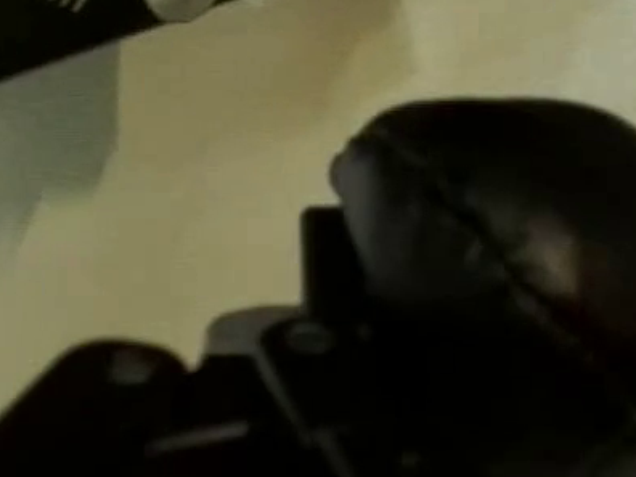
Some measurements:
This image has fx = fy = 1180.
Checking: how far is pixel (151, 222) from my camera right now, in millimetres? 559 millimetres
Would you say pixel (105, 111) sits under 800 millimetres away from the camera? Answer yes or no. yes
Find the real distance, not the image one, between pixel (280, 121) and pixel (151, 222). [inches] 3.1 inches
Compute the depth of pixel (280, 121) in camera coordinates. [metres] 0.557 metres
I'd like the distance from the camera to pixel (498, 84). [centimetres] 50.5 centimetres
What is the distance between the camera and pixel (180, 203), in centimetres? 55.8 centimetres
